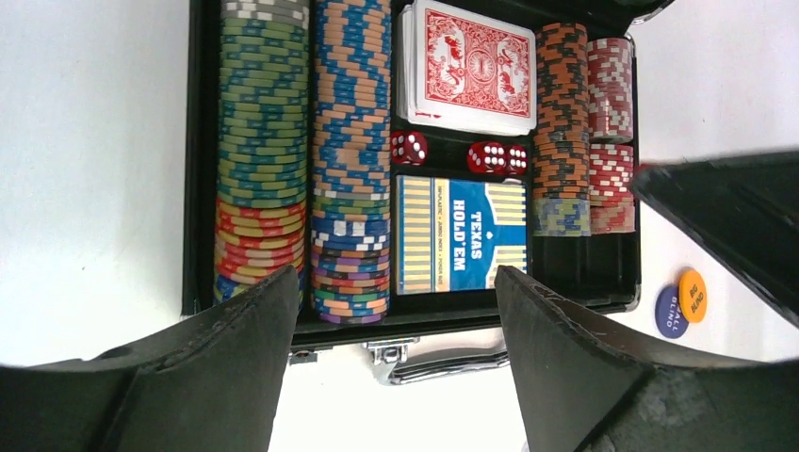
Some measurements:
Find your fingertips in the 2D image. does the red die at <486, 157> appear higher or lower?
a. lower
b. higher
b

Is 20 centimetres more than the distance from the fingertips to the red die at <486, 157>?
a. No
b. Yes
b

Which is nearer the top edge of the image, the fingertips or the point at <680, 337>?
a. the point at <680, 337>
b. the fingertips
b

